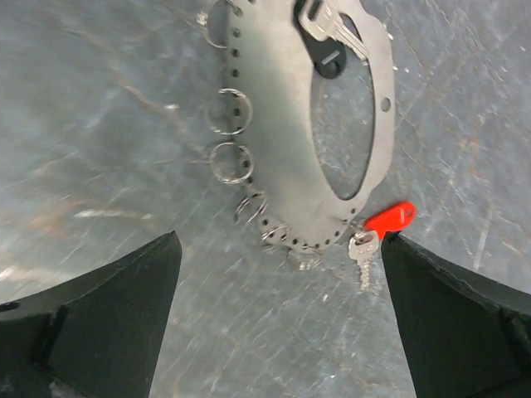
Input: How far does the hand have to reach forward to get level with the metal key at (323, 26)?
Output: 4.7in
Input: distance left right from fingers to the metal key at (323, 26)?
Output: right by 0.9in
